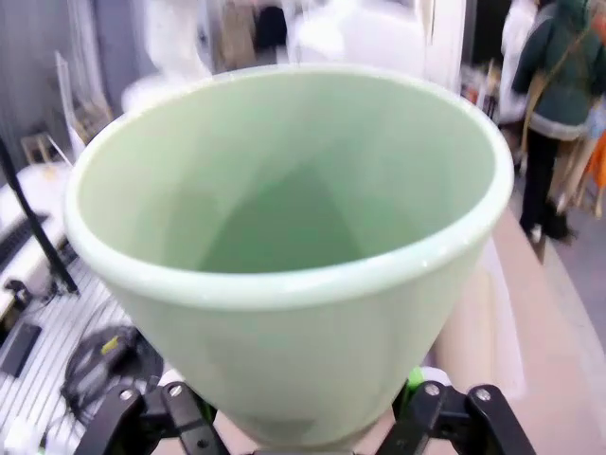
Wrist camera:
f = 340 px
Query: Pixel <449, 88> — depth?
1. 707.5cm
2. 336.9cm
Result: 2
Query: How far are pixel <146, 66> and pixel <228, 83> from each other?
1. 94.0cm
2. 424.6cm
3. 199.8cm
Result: 2
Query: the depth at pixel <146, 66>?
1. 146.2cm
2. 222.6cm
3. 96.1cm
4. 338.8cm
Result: 4
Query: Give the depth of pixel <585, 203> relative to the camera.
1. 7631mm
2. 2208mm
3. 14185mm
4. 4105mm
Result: 2
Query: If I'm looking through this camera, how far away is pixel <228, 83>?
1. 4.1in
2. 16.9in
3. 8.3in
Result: 1
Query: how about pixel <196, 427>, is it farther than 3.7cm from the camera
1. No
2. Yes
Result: 2
